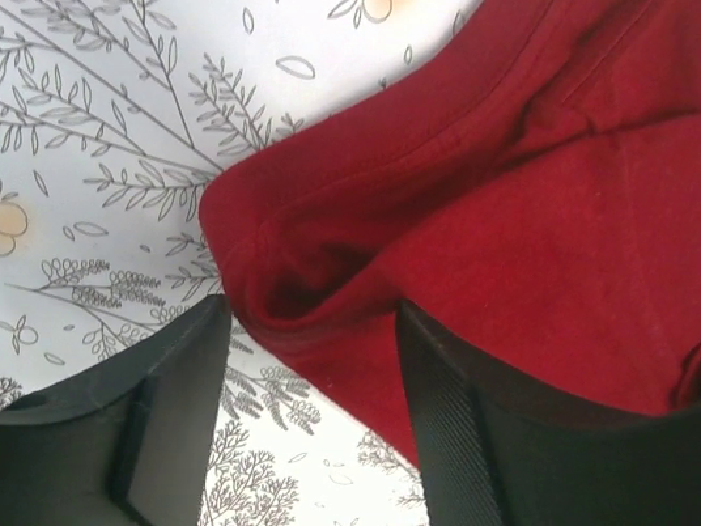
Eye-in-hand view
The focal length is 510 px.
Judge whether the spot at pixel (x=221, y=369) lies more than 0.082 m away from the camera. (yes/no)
Yes
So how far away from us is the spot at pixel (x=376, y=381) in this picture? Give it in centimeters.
17.4
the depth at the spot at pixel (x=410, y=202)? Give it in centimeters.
16.2
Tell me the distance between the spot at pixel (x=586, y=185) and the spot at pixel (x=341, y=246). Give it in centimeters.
8.3
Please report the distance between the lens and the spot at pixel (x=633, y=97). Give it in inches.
6.5
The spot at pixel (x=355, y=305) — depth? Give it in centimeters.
15.6
